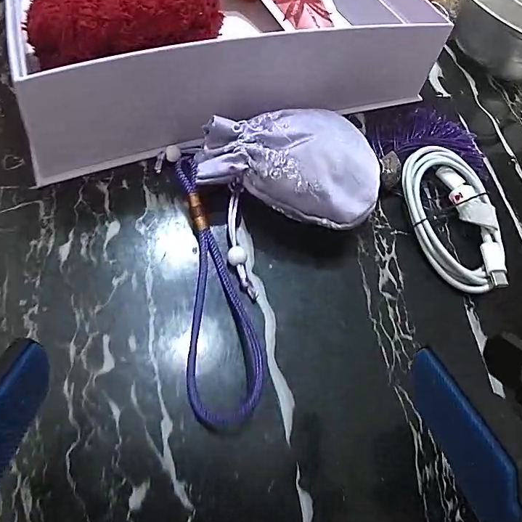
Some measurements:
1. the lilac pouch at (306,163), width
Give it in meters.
My estimate is 0.042m.
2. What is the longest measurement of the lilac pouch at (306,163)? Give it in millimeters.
74mm end to end.
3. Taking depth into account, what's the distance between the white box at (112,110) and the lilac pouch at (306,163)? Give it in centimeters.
Close to 7.8cm.
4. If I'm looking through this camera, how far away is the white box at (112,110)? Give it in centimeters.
I'd say 16.8cm.
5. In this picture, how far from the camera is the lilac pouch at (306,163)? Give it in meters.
I'd estimate 0.164m.
